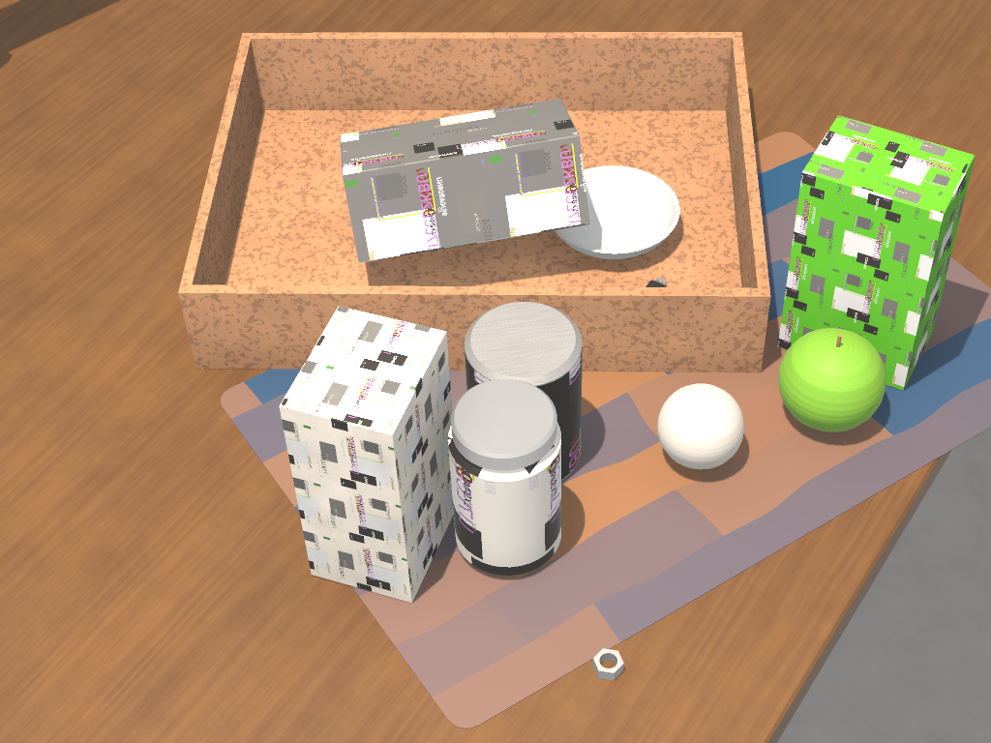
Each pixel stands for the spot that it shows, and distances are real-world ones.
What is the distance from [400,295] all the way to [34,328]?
291 millimetres

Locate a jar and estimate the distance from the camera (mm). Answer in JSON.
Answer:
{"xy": [505, 476], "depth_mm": 951}

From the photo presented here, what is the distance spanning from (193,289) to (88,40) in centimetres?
43.6

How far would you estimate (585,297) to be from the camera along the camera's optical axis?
3.579ft

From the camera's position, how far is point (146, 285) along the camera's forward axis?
3.997ft

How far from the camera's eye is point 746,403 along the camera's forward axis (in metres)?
1.119

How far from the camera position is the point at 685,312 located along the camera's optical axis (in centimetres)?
109.7

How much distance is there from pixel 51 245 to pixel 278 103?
0.741ft

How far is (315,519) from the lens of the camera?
0.983 m

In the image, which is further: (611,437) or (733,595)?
(611,437)

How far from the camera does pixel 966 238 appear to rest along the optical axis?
4.025ft

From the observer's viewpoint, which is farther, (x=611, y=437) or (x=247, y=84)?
(x=247, y=84)

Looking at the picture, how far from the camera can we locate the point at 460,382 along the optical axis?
44.91 inches

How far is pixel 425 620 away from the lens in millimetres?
1005

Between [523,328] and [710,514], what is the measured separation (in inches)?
6.88

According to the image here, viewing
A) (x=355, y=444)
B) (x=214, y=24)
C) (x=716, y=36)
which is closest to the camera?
(x=355, y=444)

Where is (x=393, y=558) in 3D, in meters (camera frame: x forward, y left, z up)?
(0.984, 0.062, -0.114)

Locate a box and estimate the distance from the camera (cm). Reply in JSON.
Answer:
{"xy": [874, 240], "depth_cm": 104.5}

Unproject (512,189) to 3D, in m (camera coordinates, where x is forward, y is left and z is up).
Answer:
(1.141, -0.012, 0.128)
